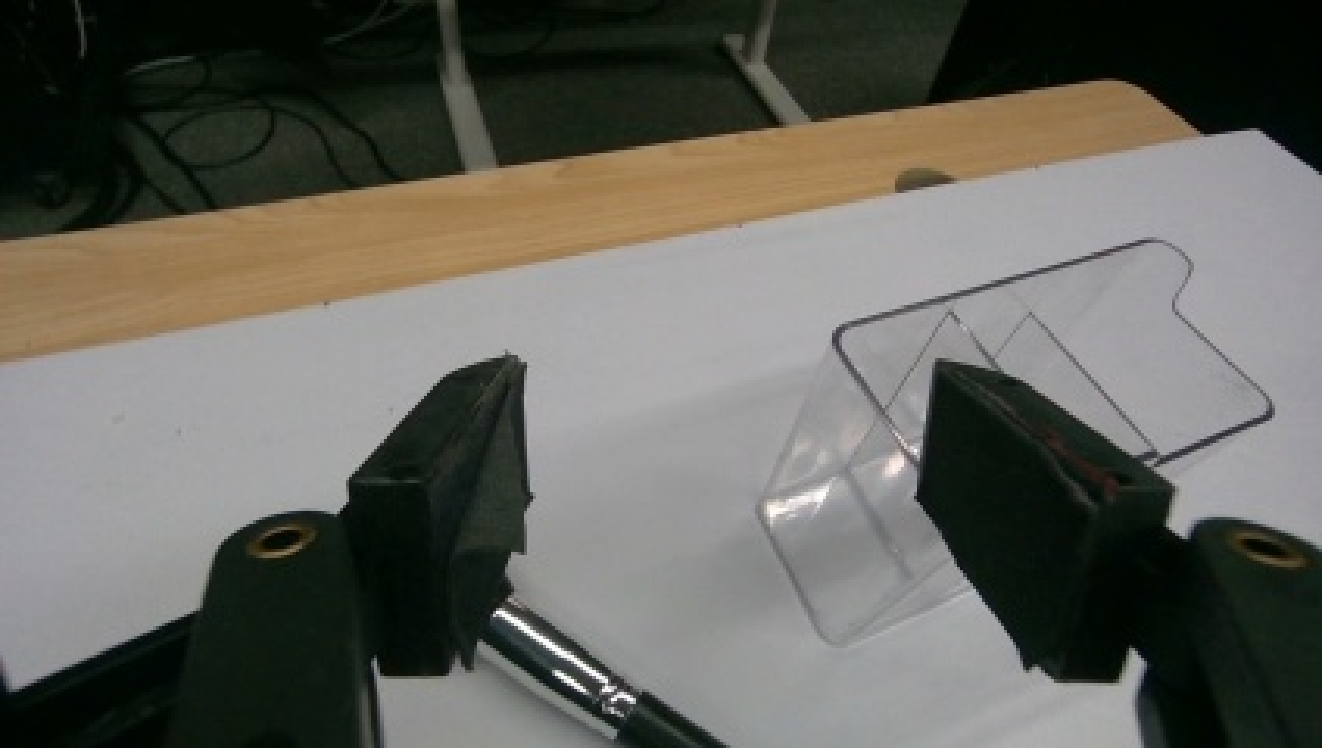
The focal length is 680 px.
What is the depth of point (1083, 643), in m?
0.07
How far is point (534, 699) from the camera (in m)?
0.21
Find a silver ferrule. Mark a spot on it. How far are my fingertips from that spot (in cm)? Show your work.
Where the fingertips would meet: at (719, 419), depth ≈ 11.4 cm
Silver ferrule: at (534, 652), depth ≈ 20.3 cm
Forward = object depth − fingertip depth = 20.3 − 11.4 = 8.9 cm
Right of the fingertips ≈ -4.8 cm
Down from the fingertips ≈ 7.6 cm
Total distance = √(forward² + right² + down²) = √(8.9² + (-4.8)² + 7.6²) = 12.6 cm
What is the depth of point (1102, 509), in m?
0.07
